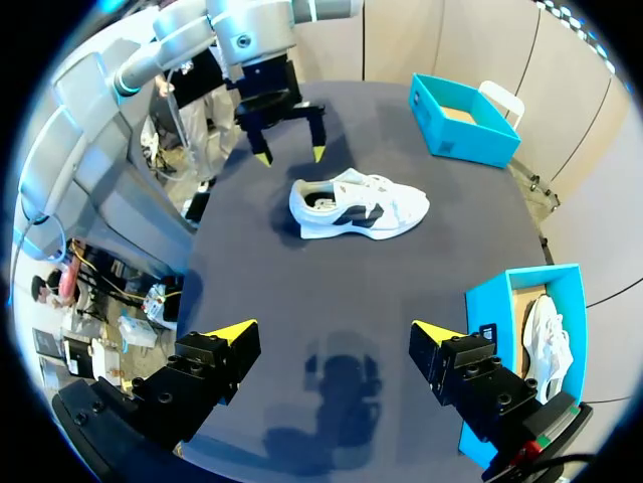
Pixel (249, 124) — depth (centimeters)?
20.1 centimeters.

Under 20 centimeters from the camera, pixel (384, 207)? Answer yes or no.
No.

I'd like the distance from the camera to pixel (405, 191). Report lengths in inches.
16.4 inches.

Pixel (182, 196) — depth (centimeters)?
158.3 centimeters.

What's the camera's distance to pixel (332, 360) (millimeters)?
345 millimeters.

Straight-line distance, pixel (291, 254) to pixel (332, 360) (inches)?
9.0 inches.

